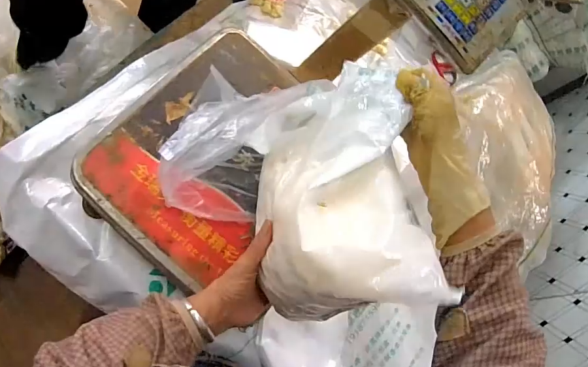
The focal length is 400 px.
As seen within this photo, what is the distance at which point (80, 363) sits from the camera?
0.279 metres

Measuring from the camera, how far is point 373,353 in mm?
637

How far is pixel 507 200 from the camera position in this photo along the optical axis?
2.355ft

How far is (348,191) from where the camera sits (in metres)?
0.351

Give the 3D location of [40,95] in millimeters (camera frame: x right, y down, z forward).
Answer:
(-606, -210, 816)

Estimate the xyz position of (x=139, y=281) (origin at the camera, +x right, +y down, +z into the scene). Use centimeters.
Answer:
(-19.8, 13.1, 48.7)

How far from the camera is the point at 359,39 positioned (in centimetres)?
58.3

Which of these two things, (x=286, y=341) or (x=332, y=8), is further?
(x=332, y=8)

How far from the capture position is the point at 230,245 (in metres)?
0.470

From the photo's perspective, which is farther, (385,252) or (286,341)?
(286,341)

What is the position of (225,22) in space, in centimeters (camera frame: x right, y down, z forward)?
(-11.4, -28.3, 66.1)

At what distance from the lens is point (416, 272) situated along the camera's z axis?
0.964ft

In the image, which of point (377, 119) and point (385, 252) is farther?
point (377, 119)

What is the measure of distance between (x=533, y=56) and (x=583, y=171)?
0.439 meters

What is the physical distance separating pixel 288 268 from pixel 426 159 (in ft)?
0.522

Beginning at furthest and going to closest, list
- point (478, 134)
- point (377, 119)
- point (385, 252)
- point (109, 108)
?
1. point (478, 134)
2. point (109, 108)
3. point (377, 119)
4. point (385, 252)

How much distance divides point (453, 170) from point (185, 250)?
0.299 meters

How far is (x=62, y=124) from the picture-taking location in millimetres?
465

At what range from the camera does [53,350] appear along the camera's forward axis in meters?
0.289

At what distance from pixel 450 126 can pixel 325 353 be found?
40.1 cm

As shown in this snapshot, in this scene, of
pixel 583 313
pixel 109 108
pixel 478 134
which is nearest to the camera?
pixel 109 108

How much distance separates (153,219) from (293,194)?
183mm

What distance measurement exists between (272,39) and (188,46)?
6.73 inches
